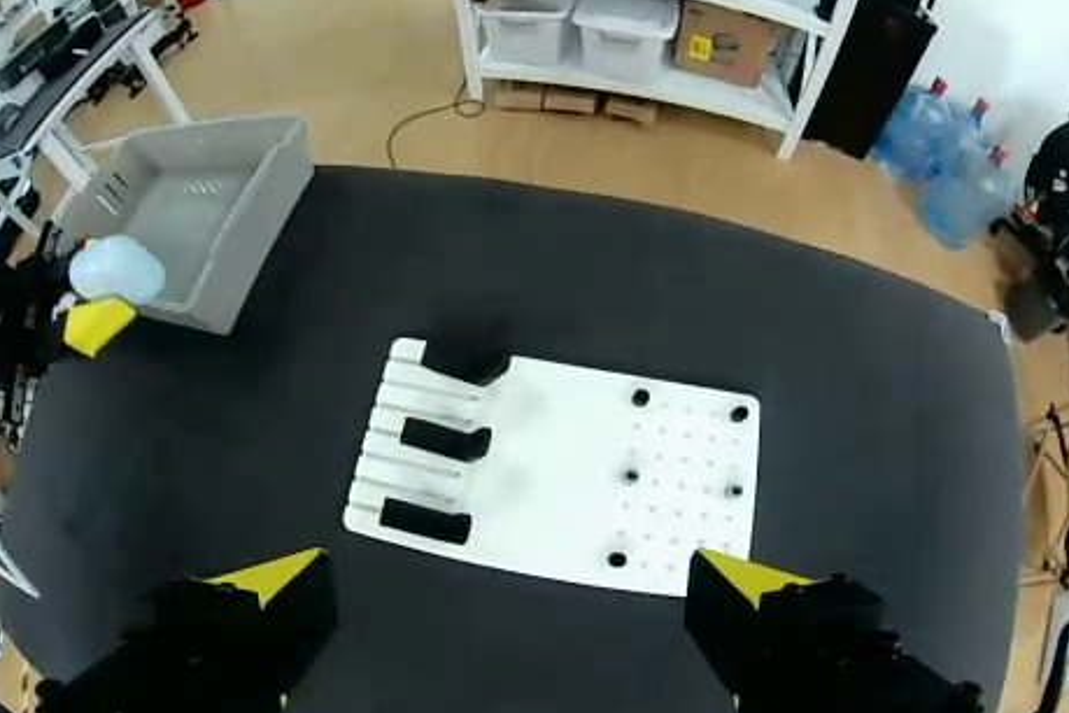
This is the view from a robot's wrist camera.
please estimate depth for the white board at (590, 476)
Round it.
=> 34 cm
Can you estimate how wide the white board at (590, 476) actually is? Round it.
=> 15 cm
